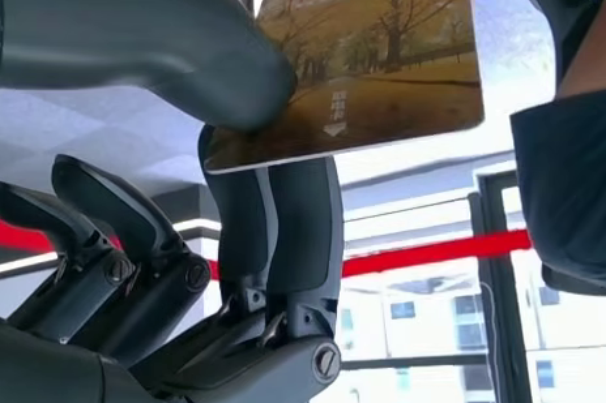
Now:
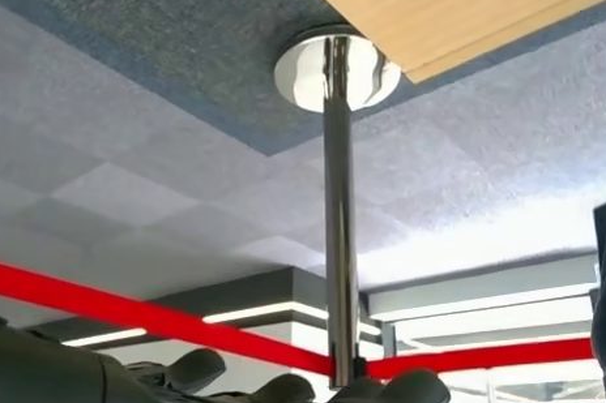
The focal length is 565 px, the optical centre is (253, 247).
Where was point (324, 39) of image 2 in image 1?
out of view
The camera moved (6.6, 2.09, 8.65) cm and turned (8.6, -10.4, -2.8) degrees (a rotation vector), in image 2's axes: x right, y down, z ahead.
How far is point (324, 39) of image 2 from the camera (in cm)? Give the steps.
In image 1: out of view, so can't triangulate
Depth ≈ 145.7 cm
